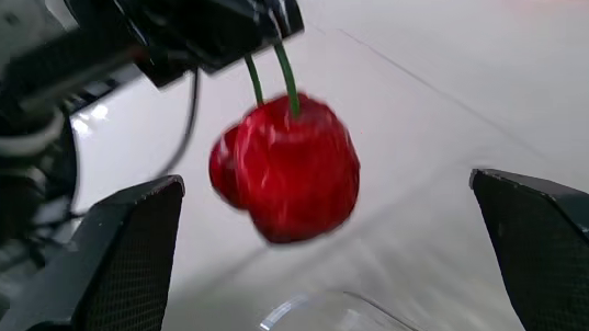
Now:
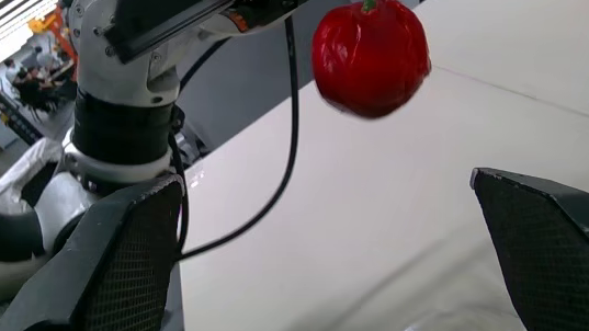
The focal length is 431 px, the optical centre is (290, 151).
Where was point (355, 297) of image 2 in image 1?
[243, 270]
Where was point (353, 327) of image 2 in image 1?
[238, 298]
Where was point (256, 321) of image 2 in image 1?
hidden
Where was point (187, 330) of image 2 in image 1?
hidden
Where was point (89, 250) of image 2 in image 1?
on the gripper
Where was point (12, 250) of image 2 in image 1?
out of view
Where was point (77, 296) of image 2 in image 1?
on the gripper
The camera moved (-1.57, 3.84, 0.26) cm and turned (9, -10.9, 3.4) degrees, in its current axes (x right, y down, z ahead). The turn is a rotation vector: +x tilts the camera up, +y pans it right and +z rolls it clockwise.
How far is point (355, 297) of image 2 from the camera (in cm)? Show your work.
Same point in image 1: (243, 270)
Lens distortion: small
Without the rotation = (243, 270) rotated by (-9, 10.9, -3.4) degrees = (335, 347)
Shift in y = 347 - 297 = 50 px
Pixels from centre = 347 - 151 = 196 px
Depth = (focal length * move down - pixels from centre * move ahead) / shift = (431 * 3.84 - 196 * 0.26) / 50 = (1655.04 - 50.96) / 50 = 1604.08 / 50 = 32.1 cm
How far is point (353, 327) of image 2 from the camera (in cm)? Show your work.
Same point in image 1: (238, 298)
Lens distortion: small
Without the rotation = (238, 298) rotated by (-9, 10.9, -3.4) degrees = (331, 379)
Shift in y = 379 - 327 = 52 px
Pixels from centre = 379 - 151 = 228 px
Depth = (focal length * move down - pixels from centre * move ahead) / shift = (431 * 3.84 - 228 * 0.26) / 52 = (1655.04 - 59.28) / 52 = 1595.76 / 52 = 30.7 cm
